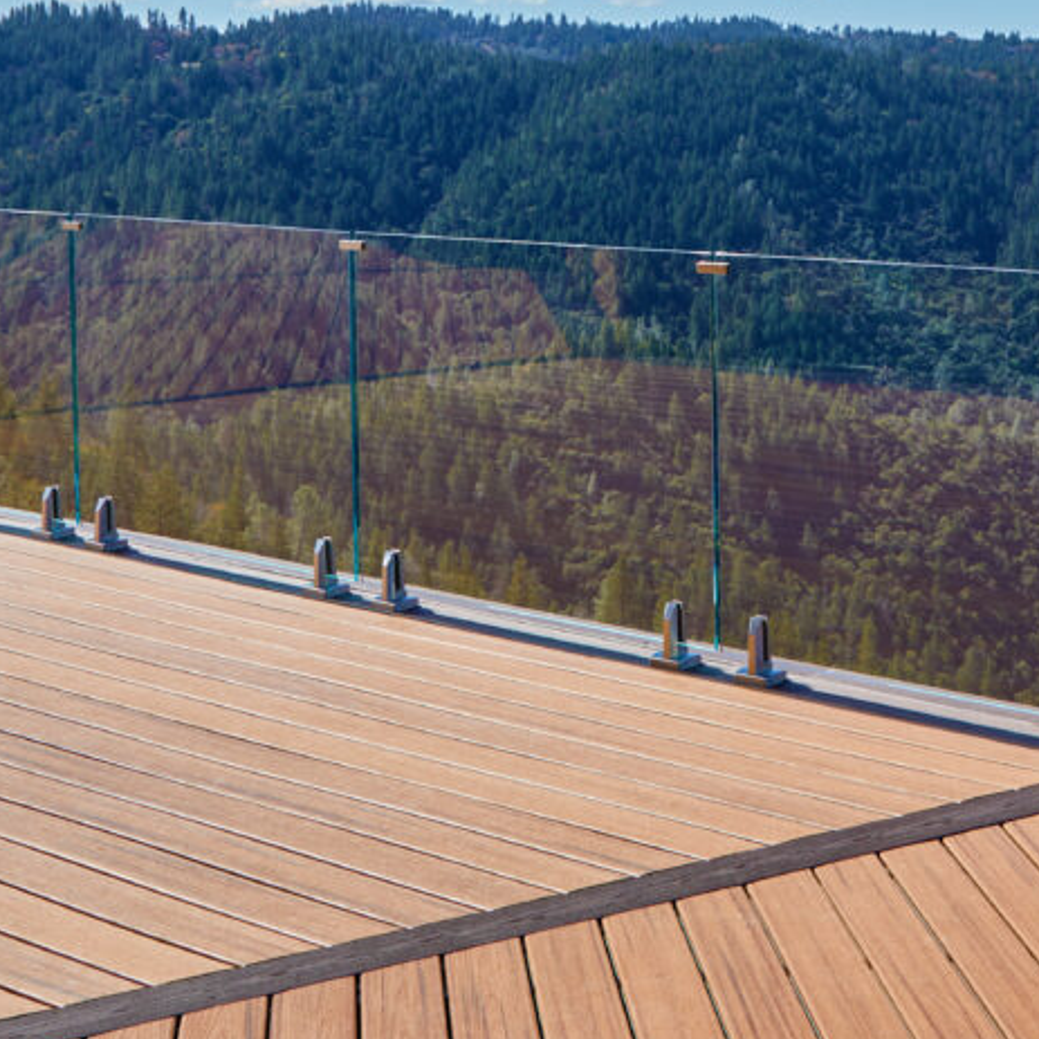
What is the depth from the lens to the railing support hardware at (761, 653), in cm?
358.0
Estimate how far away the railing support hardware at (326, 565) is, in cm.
427.7
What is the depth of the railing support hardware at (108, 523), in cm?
471.5
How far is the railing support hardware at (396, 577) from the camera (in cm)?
417.2
